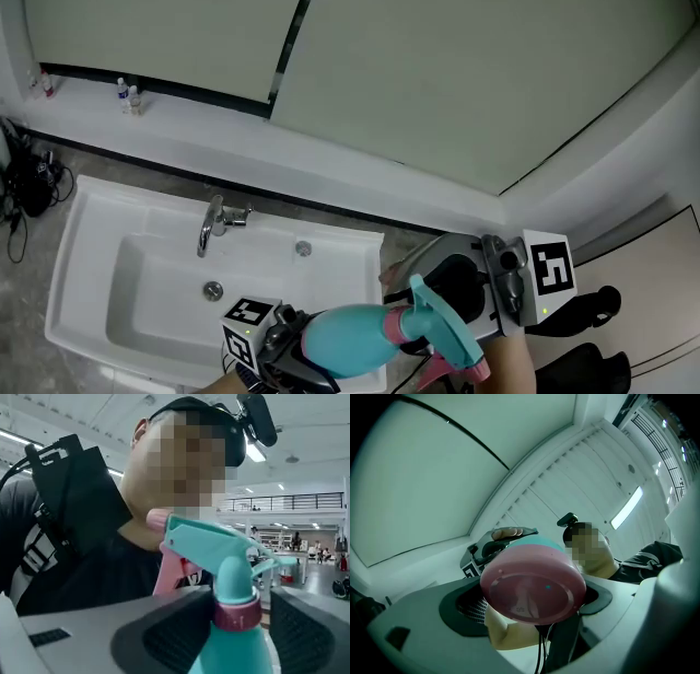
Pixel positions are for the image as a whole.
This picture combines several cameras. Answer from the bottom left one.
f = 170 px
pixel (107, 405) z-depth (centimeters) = 196.4
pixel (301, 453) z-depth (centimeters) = 196.6
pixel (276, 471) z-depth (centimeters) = 277.3
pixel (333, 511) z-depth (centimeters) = 417.6
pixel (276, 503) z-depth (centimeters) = 552.8
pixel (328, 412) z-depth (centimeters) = 99.5
